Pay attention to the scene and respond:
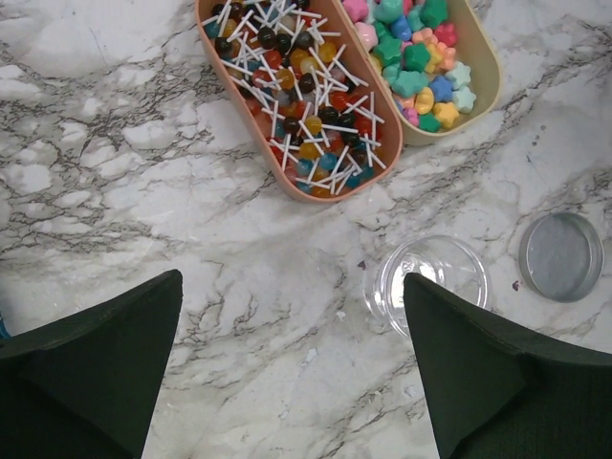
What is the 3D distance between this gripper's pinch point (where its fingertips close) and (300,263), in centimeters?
16.8

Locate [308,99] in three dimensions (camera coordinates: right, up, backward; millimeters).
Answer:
(-1, 106, -296)

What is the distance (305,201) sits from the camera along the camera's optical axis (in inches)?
11.63

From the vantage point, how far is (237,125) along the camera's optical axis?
0.310 m

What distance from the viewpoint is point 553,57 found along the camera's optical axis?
365 millimetres

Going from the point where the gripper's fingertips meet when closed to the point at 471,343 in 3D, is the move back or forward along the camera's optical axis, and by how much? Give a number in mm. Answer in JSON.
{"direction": "back", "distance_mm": 60}

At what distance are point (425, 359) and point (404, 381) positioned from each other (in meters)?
0.231

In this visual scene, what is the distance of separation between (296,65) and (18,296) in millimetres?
277

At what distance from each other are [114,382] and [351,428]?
0.273 m

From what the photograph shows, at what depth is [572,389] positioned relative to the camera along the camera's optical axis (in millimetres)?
55

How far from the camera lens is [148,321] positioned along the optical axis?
4.65 inches

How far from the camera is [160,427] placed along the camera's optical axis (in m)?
0.294

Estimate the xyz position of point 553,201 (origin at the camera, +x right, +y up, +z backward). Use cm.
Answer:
(23.8, 3.2, -36.2)

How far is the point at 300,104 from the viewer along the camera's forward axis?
0.291 m

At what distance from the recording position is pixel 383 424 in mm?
327

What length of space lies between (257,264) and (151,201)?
0.098 metres

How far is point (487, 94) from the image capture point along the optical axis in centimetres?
31.6

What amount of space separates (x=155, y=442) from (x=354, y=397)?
0.541ft

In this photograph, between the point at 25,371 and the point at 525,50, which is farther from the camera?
the point at 525,50

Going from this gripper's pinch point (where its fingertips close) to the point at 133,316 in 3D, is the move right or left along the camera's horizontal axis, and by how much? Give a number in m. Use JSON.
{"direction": "left", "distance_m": 0.044}

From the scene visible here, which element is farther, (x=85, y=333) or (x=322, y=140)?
(x=322, y=140)

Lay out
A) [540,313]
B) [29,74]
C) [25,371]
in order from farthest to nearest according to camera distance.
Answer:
[540,313] → [29,74] → [25,371]

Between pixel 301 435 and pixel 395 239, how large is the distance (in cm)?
18.5

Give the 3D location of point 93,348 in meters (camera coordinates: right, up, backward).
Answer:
(-0.051, -0.027, -0.088)

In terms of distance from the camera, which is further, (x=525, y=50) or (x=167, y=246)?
(x=525, y=50)

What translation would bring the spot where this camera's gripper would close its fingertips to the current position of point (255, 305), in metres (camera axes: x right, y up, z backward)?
(-0.037, -0.040, -0.160)

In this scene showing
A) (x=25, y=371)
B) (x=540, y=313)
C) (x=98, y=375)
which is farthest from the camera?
(x=540, y=313)
